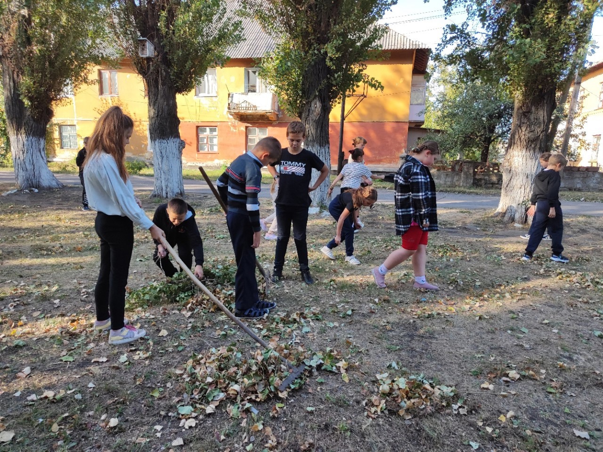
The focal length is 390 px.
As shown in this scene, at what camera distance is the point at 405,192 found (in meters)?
4.52

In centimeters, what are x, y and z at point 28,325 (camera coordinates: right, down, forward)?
(-265, 96, 379)

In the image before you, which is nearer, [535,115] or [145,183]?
[535,115]

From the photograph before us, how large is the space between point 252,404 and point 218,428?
28cm

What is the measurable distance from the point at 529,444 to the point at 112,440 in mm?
2516

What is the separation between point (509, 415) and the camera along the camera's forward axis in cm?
262

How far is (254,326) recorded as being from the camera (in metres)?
3.79

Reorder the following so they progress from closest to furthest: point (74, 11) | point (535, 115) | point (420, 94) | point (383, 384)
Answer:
point (383, 384), point (535, 115), point (74, 11), point (420, 94)

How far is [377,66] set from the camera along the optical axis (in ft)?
74.7

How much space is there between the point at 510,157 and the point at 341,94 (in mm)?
4173

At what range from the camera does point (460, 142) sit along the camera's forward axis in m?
19.7

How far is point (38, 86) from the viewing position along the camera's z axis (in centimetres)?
1207

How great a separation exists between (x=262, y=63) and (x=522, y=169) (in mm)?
6728

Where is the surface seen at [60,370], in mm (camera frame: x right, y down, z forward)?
(-1865, 1118, 3029)

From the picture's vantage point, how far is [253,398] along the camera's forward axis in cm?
269

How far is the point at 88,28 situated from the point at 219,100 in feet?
43.1

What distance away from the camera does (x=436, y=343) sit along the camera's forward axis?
3.62 m

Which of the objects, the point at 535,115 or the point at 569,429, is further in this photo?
the point at 535,115

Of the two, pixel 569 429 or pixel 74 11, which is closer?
pixel 569 429

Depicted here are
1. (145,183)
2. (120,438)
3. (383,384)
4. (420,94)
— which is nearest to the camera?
(120,438)

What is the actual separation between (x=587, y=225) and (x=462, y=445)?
31.0 feet

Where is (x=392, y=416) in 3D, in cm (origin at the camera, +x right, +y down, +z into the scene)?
(61, 127, 261)

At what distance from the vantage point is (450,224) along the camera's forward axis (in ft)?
30.9
